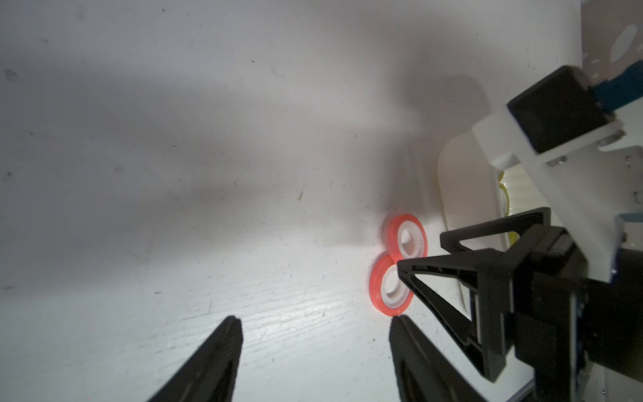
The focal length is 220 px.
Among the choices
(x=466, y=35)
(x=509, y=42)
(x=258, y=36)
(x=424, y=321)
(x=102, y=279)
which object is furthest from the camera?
(x=509, y=42)

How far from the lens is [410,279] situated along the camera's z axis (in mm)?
169

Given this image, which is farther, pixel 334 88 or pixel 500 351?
pixel 334 88

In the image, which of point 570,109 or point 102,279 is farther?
point 102,279

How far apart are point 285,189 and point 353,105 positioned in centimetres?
10.0

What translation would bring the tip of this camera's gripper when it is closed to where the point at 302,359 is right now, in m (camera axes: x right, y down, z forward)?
(-0.013, 0.072, 0.086)

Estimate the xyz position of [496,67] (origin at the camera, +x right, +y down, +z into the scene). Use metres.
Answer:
(0.258, -0.176, 0.326)

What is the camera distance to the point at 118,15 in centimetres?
13.3

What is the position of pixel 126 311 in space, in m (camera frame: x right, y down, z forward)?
(-0.112, 0.063, 0.132)

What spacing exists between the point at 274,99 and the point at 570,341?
0.208m

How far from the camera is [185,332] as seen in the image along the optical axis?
0.477 feet

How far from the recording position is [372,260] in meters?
0.216

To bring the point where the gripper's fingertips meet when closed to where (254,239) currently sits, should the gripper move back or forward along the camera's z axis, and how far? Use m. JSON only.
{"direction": "forward", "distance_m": 0.071}

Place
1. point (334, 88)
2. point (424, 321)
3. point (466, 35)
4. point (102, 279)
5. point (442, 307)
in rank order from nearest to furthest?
point (102, 279), point (442, 307), point (334, 88), point (424, 321), point (466, 35)

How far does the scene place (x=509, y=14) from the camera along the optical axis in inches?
13.68

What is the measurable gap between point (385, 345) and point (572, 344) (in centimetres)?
15.3

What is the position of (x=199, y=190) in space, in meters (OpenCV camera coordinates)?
(-0.079, -0.004, 0.150)

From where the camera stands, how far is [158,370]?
13.9 centimetres

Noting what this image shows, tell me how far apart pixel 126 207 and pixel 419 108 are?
27.2 cm

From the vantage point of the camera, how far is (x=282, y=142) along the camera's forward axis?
17.7 centimetres

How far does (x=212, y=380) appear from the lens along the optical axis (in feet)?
0.232

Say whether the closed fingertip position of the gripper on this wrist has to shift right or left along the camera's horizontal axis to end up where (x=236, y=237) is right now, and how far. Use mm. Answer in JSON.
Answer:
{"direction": "left", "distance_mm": 58}

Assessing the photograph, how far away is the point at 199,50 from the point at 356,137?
0.445 ft

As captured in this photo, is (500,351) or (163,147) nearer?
(500,351)

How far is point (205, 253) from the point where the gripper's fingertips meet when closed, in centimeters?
9.6

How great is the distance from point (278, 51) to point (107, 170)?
0.453 ft

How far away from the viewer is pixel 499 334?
0.113 meters
